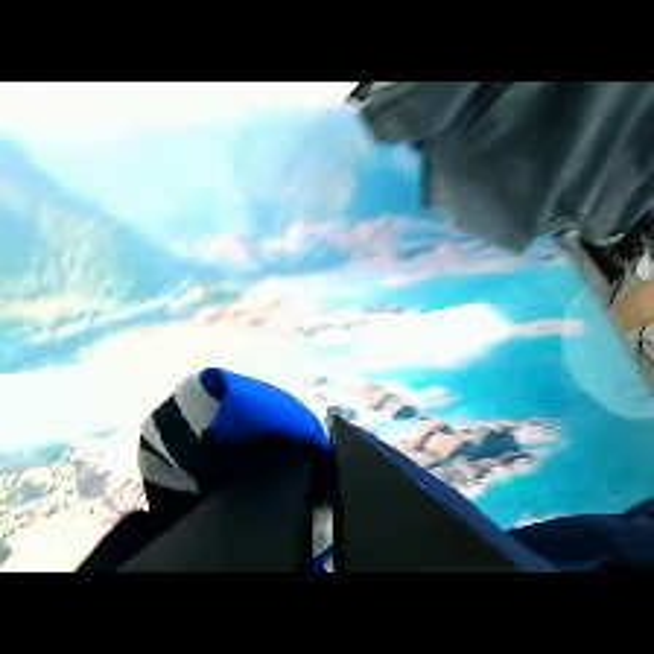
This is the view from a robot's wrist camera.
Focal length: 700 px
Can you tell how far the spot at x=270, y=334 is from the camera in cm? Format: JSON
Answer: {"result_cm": 74.0}
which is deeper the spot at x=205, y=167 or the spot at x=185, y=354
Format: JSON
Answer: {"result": "spot at x=205, y=167"}
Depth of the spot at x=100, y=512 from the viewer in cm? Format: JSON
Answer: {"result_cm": 56.0}
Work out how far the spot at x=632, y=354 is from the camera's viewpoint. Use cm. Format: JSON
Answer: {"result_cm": 109.1}
